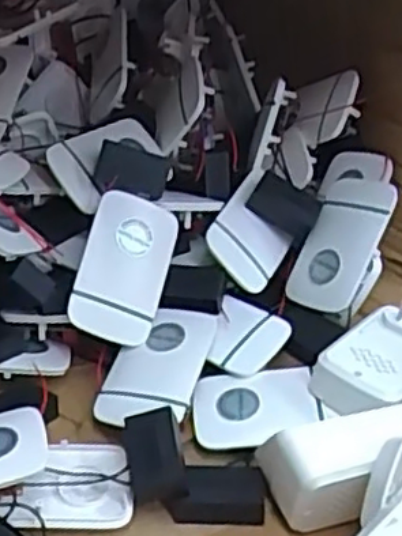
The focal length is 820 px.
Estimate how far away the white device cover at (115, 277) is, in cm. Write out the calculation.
Endpoints: (145, 199), (102, 339)
Actual size ~ 9.6 cm
Apparent size = sqrt((145 - 102)**2 + (339 - 199)**2) = 146 px
Depth = focal length * actual size / apparent size = 820 * 9.6 / 146 = 53.9 cm
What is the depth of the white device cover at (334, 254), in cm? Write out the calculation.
Endpoints: (370, 179), (312, 309)
Actual size ~ 9.9 cm
Apparent size = sqrt((370 - 312)**2 + (309 - 179)**2) = 142 px
Depth = focal length * actual size / apparent size = 820 * 9.9 / 142 = 57.2 cm
